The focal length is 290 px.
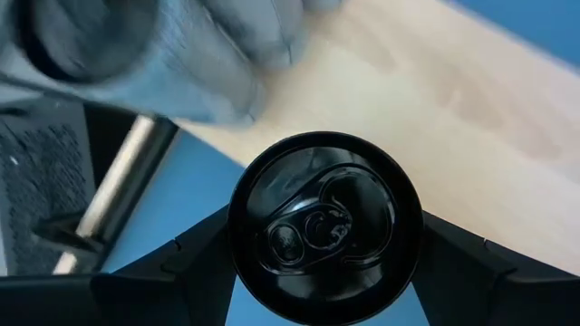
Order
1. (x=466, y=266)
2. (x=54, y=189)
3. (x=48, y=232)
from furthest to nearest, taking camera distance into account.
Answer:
(x=54, y=189) → (x=48, y=232) → (x=466, y=266)

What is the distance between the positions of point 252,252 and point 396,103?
0.197 metres

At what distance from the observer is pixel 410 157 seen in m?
0.239

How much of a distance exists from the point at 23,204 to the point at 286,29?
71.3 cm

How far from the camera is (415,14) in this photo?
0.244 m

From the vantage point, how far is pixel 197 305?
0.216 feet

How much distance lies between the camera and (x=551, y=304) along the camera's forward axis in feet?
0.159

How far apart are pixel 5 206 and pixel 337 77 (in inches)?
29.09

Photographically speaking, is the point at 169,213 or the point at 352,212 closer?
the point at 352,212

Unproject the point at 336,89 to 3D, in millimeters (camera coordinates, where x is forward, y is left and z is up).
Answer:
(249, -37, 65)

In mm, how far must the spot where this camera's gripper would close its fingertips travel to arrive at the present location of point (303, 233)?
23

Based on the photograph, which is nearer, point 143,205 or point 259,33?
point 259,33

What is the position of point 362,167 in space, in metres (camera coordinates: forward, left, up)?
(0.088, -0.021, 0.000)

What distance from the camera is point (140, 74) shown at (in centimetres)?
9.9

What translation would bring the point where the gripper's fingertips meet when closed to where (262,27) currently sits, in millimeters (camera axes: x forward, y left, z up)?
(54, 27, 97)

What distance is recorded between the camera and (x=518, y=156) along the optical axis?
0.230 m

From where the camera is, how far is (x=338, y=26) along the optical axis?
25.2 cm

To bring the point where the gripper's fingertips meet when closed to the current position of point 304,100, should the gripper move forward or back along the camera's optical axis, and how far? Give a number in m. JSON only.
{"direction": "forward", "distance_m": 0.142}

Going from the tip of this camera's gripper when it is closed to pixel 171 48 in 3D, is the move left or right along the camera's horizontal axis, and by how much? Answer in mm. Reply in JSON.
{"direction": "left", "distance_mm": 52}

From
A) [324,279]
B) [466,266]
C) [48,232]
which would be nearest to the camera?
[466,266]

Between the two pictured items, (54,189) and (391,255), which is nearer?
(391,255)

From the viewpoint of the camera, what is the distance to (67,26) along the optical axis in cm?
10.2

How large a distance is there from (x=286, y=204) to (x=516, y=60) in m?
0.251

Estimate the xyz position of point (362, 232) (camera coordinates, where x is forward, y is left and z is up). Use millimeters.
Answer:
(87, -21, -20)

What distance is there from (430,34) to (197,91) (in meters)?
0.205

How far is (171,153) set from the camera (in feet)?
0.968

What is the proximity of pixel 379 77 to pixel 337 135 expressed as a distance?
17.8 cm
